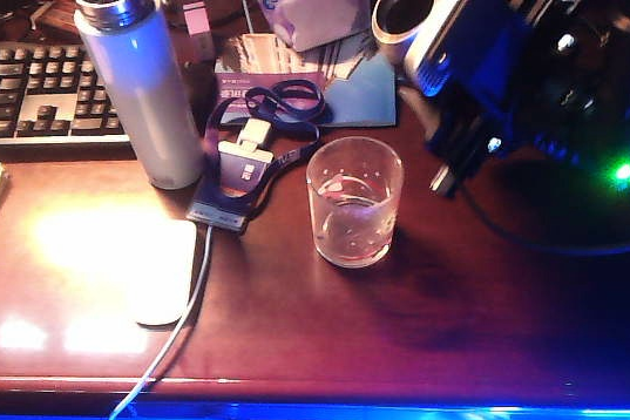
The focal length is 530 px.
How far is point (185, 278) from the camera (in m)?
0.49
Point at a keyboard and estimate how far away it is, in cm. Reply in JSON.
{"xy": [6, 94], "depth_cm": 60.0}
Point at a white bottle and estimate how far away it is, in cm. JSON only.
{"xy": [141, 100], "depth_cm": 46.0}
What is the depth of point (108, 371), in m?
0.46
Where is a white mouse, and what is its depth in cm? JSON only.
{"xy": [161, 270], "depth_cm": 49.7}
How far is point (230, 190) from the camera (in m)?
0.54
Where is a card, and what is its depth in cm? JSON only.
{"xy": [241, 164], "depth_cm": 55.7}
